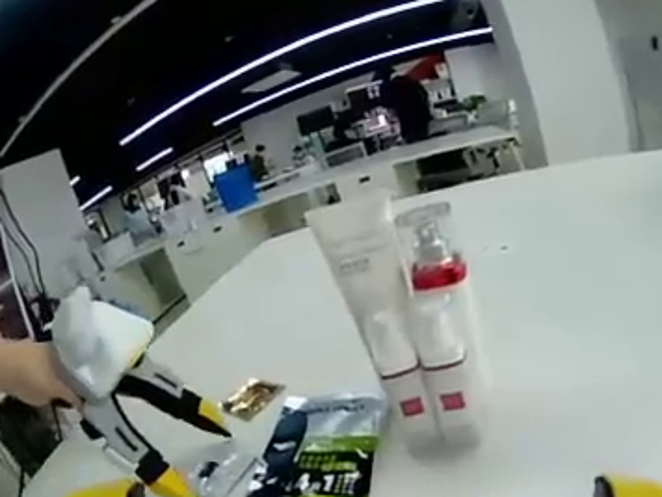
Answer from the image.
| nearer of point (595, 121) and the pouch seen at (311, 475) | the pouch seen at (311, 475) |
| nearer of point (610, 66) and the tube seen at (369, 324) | the tube seen at (369, 324) |
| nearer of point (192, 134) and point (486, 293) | point (486, 293) |
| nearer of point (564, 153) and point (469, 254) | point (469, 254) |
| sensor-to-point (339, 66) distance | 518 centimeters |
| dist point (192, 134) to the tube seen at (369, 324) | 594 centimeters |
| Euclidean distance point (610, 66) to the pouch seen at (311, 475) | 296 centimeters |
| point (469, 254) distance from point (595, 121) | 242 centimeters |
